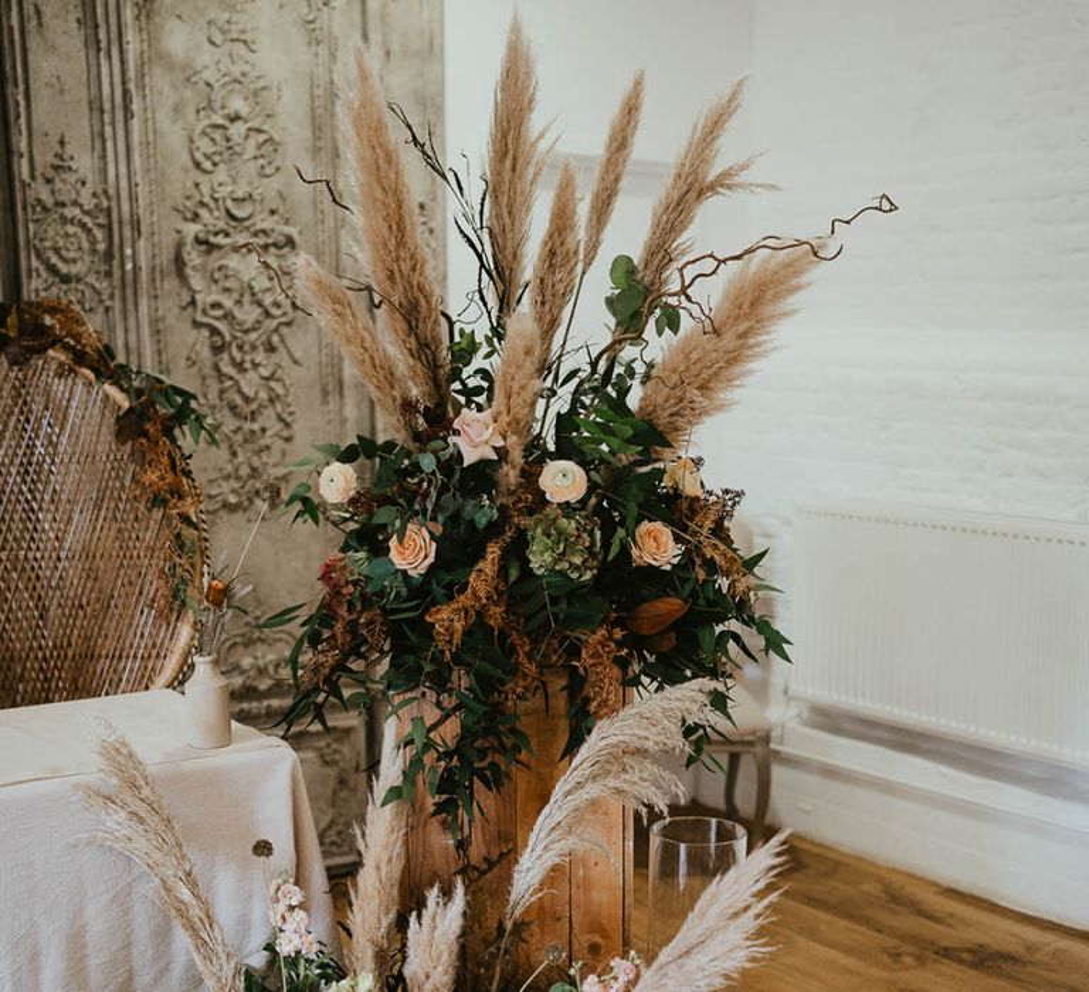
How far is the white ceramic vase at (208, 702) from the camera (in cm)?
185.4
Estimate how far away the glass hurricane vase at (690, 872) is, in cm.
165.4
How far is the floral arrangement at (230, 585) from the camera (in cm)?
193.0
